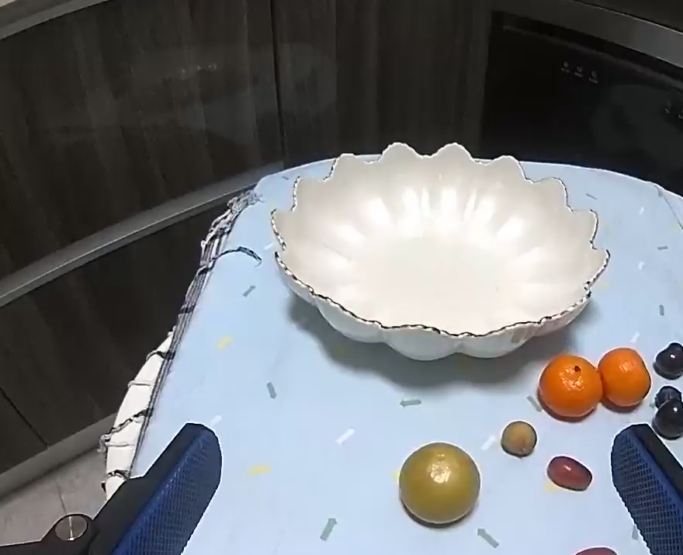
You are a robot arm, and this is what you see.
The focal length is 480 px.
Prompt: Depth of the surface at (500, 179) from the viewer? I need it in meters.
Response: 0.472 m

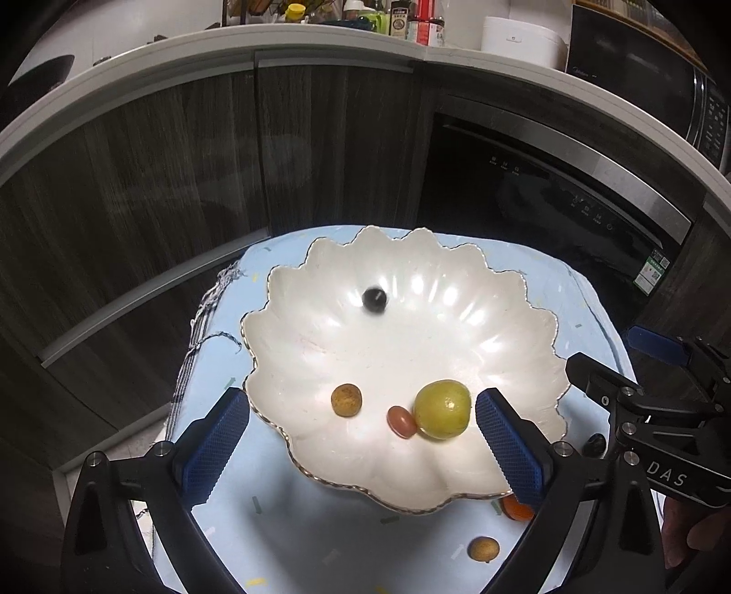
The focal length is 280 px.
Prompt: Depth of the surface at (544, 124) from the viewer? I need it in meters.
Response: 0.345 m

